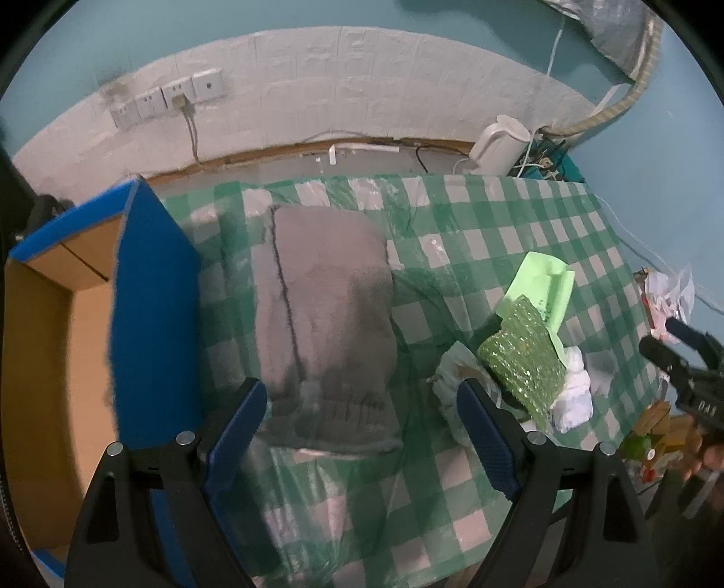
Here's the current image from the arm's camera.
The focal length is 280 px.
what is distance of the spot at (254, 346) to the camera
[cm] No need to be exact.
20 centimeters
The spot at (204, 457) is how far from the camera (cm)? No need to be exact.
6 centimeters
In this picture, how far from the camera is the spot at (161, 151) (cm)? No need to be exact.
57 centimeters
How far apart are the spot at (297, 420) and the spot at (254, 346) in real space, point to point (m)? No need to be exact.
0.08 meters
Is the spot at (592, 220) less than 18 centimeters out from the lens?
no
